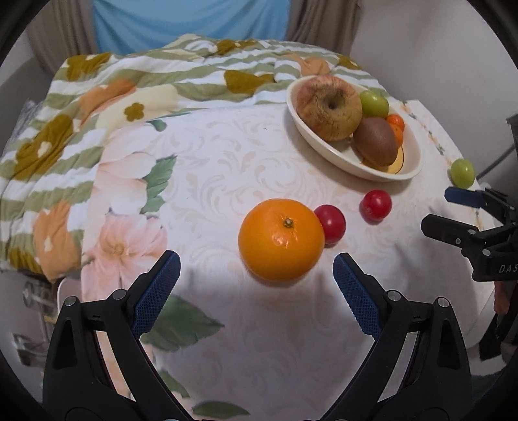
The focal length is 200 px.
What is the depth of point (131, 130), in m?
0.214
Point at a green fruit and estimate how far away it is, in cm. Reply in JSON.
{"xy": [375, 106], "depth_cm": 20.9}
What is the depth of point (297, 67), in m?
0.622
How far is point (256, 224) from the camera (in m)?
0.120
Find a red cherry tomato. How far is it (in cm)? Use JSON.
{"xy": [332, 218], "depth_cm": 14.6}
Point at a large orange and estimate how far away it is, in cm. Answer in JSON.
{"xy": [281, 234], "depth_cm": 11.4}
